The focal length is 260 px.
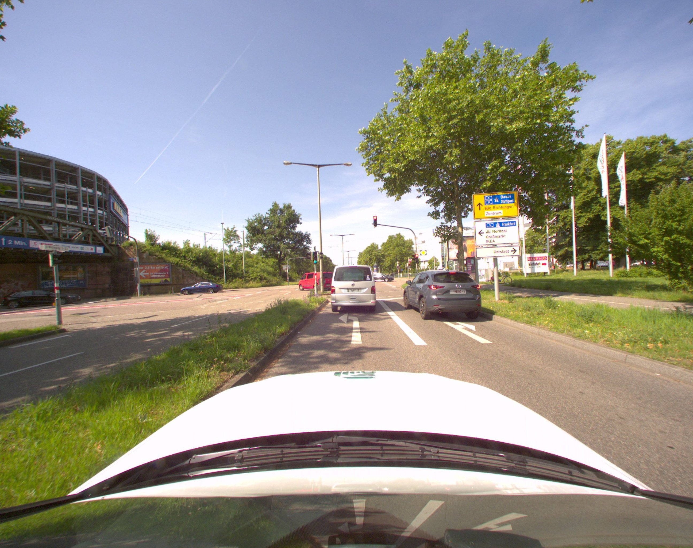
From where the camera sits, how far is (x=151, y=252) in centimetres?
3519

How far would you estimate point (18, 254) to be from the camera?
27341mm

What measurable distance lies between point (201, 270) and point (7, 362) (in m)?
36.2

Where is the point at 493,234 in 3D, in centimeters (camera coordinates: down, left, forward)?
(-171, -644, 1174)

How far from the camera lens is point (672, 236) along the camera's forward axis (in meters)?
10.7

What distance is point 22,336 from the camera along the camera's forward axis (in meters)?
8.26

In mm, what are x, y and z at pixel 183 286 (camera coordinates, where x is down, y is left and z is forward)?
(1964, 23593, 36512)

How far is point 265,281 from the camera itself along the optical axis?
46.9 meters

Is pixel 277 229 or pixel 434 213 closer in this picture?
pixel 434 213

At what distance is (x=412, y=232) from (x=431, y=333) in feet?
53.5

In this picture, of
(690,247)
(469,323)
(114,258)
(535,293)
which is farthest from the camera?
(114,258)

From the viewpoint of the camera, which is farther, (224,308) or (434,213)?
(434,213)

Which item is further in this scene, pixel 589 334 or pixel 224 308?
pixel 224 308

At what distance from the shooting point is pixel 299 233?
226ft

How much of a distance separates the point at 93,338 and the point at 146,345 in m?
3.10

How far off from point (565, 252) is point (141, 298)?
6199 centimetres

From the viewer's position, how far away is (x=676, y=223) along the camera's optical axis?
10575 millimetres

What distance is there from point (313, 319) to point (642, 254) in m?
15.6

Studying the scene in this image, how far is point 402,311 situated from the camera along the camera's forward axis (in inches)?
421

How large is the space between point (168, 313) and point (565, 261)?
6044cm

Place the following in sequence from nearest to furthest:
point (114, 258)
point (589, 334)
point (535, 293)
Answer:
point (589, 334) → point (535, 293) → point (114, 258)

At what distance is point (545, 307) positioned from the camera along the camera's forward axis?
9.16 metres

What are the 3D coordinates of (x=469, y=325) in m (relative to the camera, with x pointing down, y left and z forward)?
(1.51, -3.39, 7.45)
